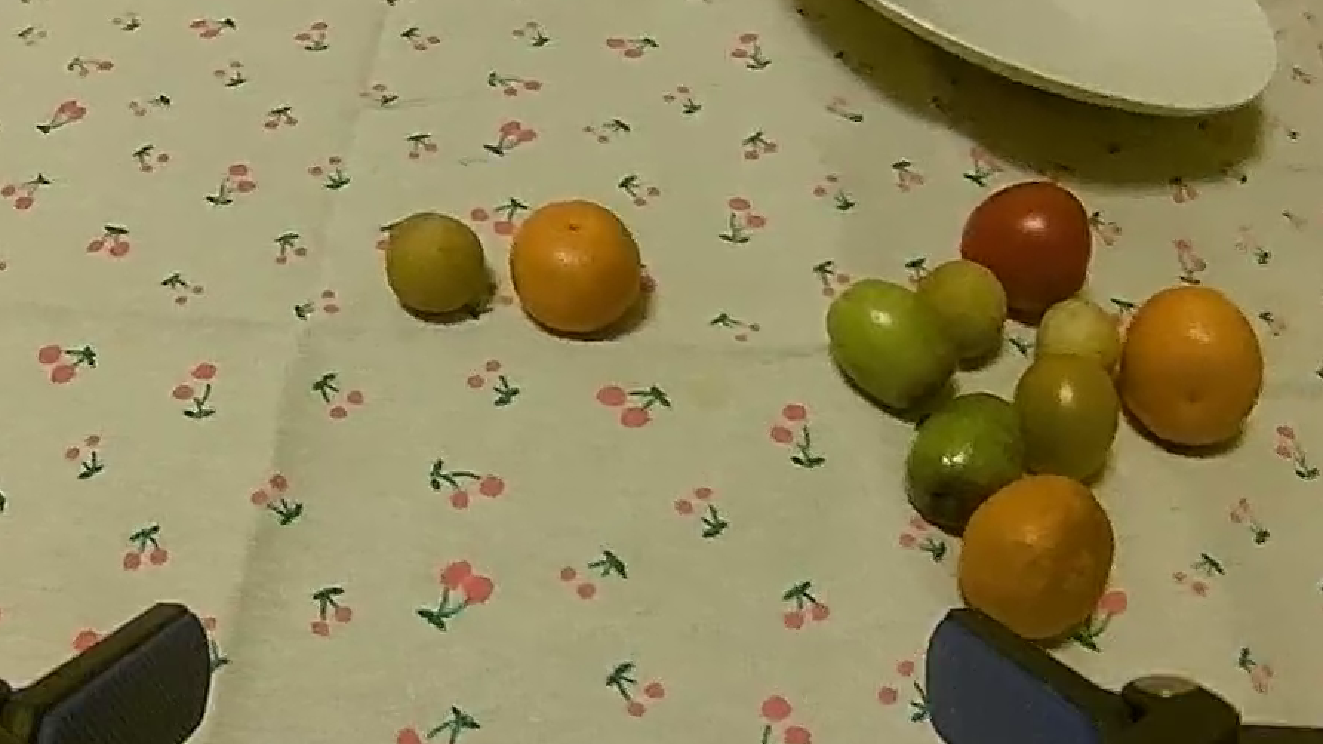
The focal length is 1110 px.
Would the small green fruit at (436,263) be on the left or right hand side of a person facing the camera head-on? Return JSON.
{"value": "right"}
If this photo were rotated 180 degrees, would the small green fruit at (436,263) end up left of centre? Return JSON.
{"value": "no"}
